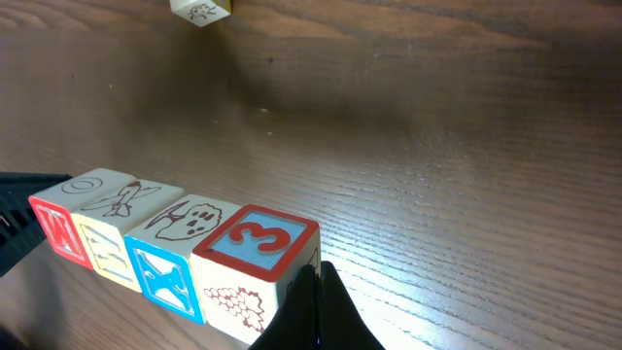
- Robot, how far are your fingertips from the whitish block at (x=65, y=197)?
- 10.8 centimeters.
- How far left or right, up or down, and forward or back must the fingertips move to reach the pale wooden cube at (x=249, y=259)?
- Left: 1.7 centimeters, up: 1.1 centimeters, forward: 0.0 centimeters.
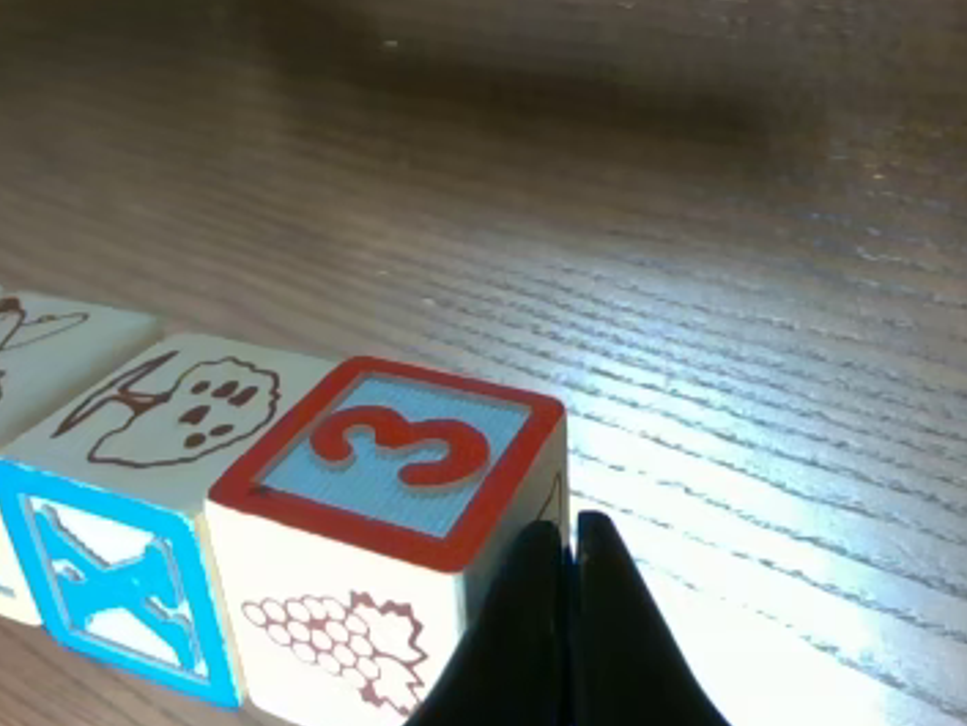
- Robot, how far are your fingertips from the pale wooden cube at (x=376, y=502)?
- 2.0 centimeters.
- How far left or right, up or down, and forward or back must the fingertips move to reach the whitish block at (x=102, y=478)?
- Left: 5.0 centimeters, up: 0.7 centimeters, forward: 0.9 centimeters.
